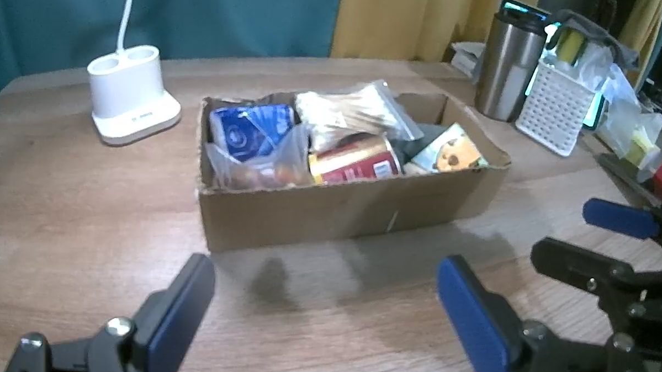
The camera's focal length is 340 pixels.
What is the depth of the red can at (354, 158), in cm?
24.9
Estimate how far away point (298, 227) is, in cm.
23.7
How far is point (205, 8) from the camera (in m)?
0.45
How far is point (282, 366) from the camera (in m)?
0.18
